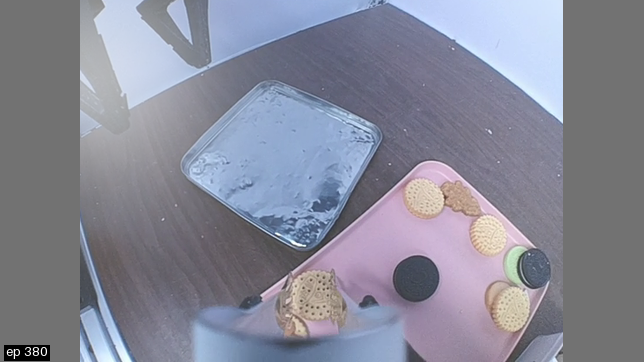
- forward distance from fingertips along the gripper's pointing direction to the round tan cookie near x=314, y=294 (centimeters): 10.7
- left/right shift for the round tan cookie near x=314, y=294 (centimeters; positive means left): -0.7
